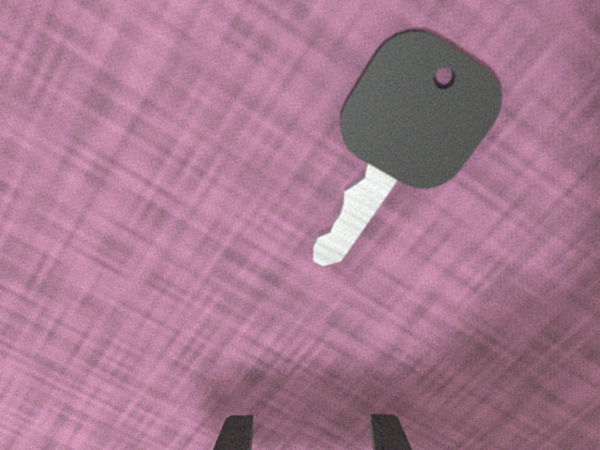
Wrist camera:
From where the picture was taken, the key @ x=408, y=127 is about 0.11 meters away.
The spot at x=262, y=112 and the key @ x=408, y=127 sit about 0.03 meters from each other.
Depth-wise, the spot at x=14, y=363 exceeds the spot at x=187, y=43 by 0.03 meters.
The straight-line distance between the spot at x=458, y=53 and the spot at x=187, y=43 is 0.05 meters.
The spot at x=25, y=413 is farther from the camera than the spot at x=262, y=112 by 0.04 meters.
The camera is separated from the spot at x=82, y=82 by 0.11 meters.
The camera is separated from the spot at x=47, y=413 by 0.15 meters.
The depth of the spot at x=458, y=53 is 0.10 meters.
